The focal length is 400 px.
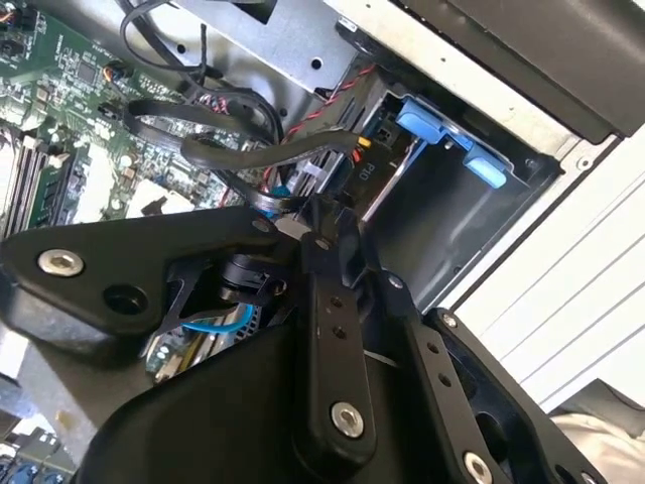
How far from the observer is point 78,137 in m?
0.30

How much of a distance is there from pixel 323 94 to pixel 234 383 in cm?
16.2

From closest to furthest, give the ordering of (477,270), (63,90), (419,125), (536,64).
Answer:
(536,64)
(419,125)
(477,270)
(63,90)

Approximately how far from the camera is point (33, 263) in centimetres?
6.8

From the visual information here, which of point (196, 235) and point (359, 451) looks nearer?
point (359, 451)

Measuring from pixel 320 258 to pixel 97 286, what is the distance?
57 mm

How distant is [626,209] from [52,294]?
0.38 meters

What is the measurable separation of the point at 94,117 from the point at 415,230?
0.805 feet

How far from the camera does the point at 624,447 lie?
0.60 metres

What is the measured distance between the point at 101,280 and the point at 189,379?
24mm

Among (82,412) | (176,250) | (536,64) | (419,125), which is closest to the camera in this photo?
(82,412)

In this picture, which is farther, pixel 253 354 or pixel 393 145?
pixel 393 145

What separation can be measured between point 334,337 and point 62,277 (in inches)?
2.03

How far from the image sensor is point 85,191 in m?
0.32

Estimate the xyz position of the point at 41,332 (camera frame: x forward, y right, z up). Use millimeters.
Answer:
(67, -47, -16)

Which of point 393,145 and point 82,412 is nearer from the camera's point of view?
point 82,412

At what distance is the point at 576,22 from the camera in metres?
0.12

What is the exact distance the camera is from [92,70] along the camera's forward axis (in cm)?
27.7

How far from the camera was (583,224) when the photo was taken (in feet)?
1.05

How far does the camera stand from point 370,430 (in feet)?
0.22

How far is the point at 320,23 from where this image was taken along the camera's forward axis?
182 millimetres

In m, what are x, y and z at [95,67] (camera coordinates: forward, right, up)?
(0.276, -0.158, 0.121)

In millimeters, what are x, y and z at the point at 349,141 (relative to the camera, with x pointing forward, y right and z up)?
(148, 10, 37)
